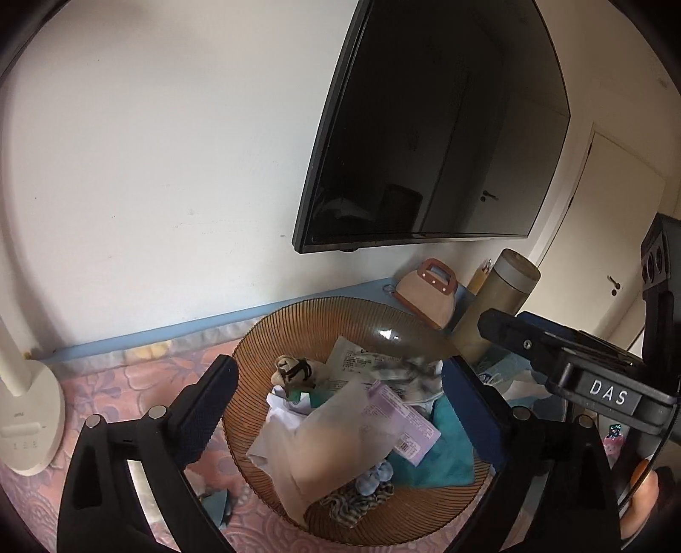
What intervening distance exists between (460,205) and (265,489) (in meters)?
0.39

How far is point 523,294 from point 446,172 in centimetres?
18.3

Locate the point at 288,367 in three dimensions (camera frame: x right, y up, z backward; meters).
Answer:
(-0.048, -0.080, -0.243)

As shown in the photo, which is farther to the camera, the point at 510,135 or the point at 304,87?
the point at 510,135

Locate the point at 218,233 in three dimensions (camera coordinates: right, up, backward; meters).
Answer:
(-0.133, 0.056, -0.266)

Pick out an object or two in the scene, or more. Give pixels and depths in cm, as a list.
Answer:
- amber ribbed bowl (272,335): 24.7 cm

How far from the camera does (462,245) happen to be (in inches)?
25.95

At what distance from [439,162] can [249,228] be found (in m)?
0.23

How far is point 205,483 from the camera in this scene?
0.15 m

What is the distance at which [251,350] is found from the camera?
0.22 meters

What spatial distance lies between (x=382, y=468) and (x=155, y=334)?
29.7cm

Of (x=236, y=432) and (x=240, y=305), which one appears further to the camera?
(x=240, y=305)

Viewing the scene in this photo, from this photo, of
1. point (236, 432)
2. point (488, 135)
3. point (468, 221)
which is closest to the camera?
point (236, 432)

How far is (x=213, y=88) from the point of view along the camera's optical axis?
0.546 ft

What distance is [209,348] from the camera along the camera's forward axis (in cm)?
28.0

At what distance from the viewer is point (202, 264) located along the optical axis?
0.901 ft

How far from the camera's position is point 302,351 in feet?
0.89

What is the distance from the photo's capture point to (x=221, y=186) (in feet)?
0.77
